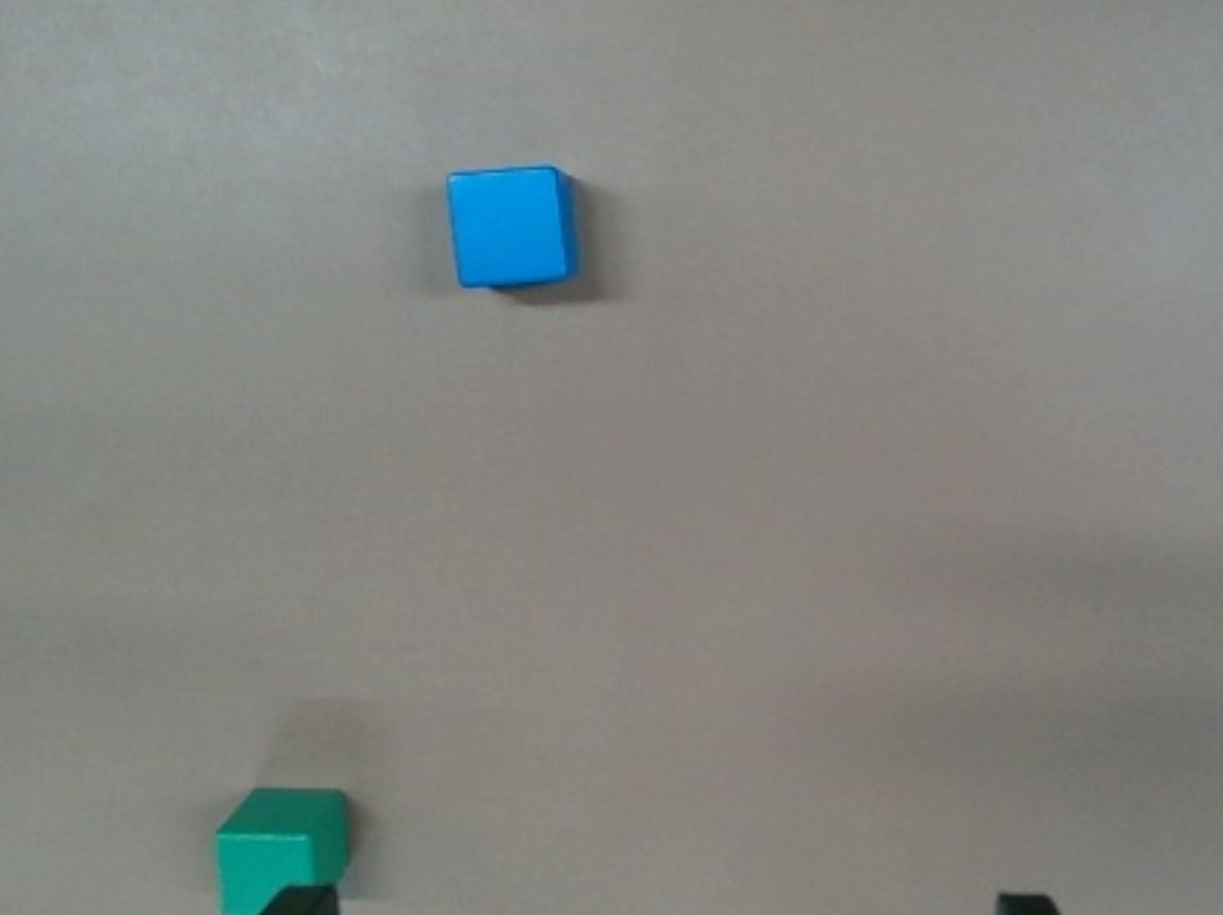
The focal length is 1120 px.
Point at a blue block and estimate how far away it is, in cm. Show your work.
Position in the image: (510, 211)
Edges: (452, 232), (575, 221)
Size in pixels = sqrt((575 - 452)**2 + (232 - 221)**2) = 123 px
True size ~ 5.4 cm
Distance from the camera = focal length * true size / size in pixels = 1120 * 5.4 / 123 = 49.2 cm
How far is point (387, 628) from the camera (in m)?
0.580
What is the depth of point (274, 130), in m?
0.522
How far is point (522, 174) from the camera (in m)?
0.483
